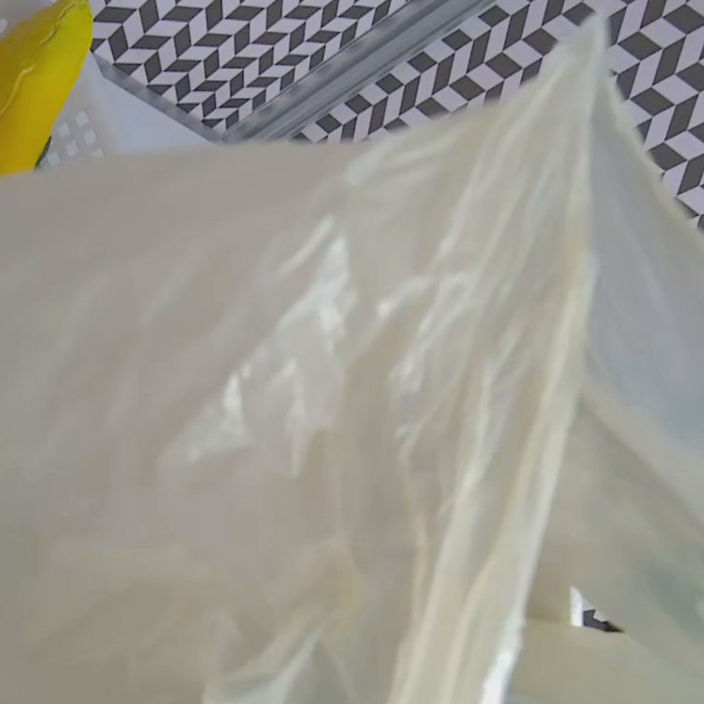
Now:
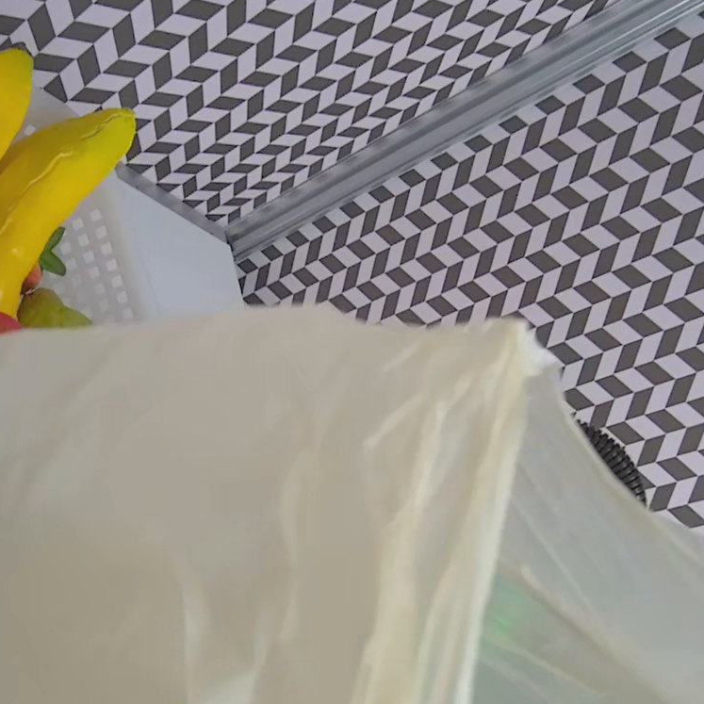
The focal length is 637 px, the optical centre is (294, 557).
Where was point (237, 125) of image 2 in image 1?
[197, 39]
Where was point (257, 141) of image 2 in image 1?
[222, 55]
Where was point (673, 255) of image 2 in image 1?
[665, 152]
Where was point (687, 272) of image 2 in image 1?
[679, 170]
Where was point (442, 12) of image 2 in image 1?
out of view
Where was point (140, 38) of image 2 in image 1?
out of view
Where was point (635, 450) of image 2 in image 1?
hidden
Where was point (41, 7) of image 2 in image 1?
out of view
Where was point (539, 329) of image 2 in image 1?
hidden
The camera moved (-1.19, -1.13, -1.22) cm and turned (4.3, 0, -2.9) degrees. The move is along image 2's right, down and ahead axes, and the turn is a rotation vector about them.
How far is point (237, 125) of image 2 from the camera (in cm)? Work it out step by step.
In image 1: (197, 39)
Lens distortion: small, but non-square pixels can throw off triangulation
Estimated depth: about 64.1 cm
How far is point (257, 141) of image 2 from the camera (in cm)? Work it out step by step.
In image 1: (222, 55)
Lens distortion: small, but non-square pixels can throw off triangulation
Estimated depth: about 67.6 cm
